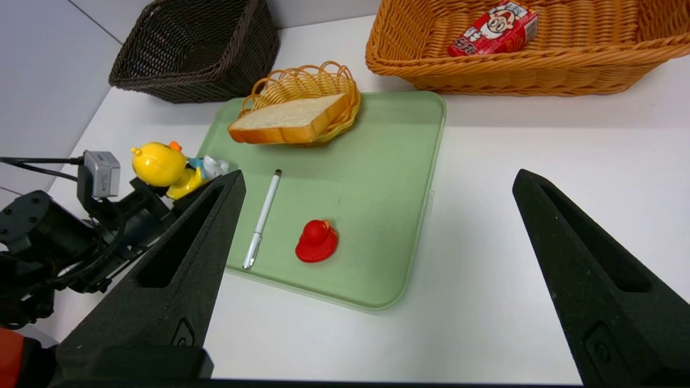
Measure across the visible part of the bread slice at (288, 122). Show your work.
Real size ≈ 13.3 cm
Endpoints: (228, 131), (337, 116)
Size in pixels = √((337 − 228)² + (131 − 116)²) = 110 px
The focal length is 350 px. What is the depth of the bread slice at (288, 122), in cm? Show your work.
Depth = focal length × real size / size in pixels = 350 × 13.3 / 110 = 42.3 cm
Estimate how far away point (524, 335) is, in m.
0.292
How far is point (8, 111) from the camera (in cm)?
67.3
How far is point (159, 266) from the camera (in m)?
0.081
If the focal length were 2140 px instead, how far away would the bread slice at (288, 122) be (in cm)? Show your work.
Depth = focal length × real size / size in pixels = 2140 × 13.3 / 110 = 258.7 cm
